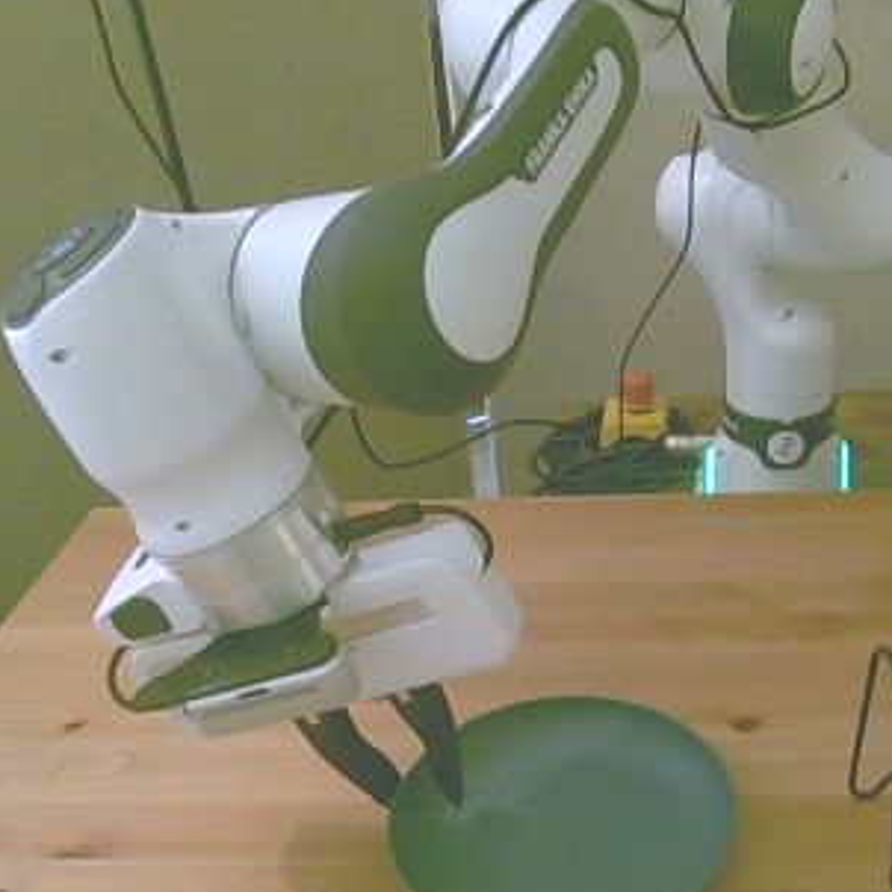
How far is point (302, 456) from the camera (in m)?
0.53
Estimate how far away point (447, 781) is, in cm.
64.2
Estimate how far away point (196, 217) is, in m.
0.50
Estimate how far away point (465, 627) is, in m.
0.56
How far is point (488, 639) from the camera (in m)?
0.56
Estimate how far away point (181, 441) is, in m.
0.48
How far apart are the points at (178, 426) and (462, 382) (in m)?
0.12
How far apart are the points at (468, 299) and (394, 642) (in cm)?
18.2
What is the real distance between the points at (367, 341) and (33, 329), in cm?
13.0
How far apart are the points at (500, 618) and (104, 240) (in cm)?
23.9
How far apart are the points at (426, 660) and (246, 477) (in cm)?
13.0
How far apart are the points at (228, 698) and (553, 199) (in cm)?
30.3
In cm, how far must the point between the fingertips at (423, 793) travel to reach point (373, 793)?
3.0
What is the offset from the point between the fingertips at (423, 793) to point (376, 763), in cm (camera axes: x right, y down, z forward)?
-2.6, -1.8, -0.7
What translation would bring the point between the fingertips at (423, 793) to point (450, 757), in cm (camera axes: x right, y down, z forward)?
1.9, -2.5, -3.0
